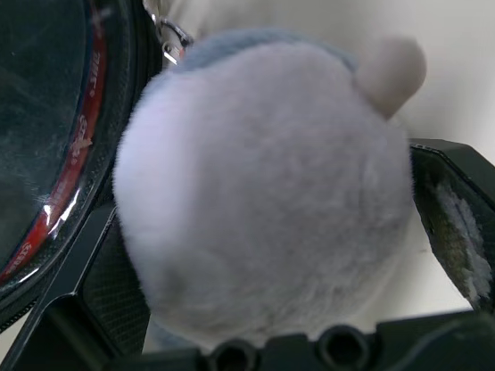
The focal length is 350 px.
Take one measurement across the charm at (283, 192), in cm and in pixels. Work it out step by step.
Real size ≈ 6.4 cm
Edges: (113, 182), (412, 201)
Apparent size = √((412 - 113)² + (201 - 182)²) = 300 px
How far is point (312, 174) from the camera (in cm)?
6.6
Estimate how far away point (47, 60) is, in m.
0.113
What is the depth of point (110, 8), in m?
0.117
